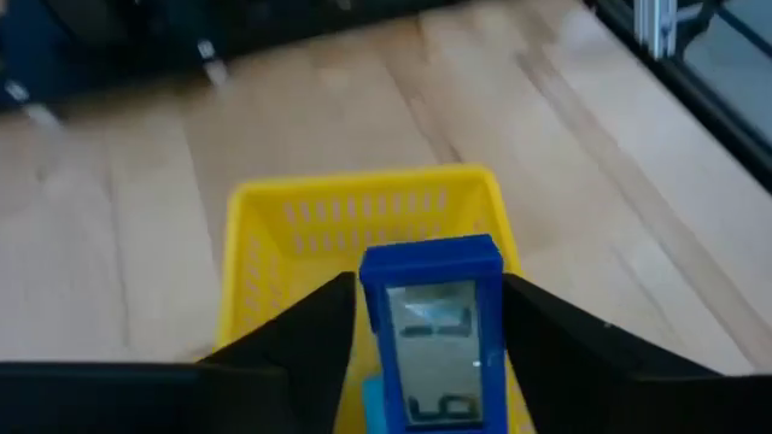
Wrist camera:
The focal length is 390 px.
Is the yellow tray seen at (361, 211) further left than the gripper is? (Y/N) Y
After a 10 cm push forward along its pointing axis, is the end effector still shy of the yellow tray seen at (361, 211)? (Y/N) N
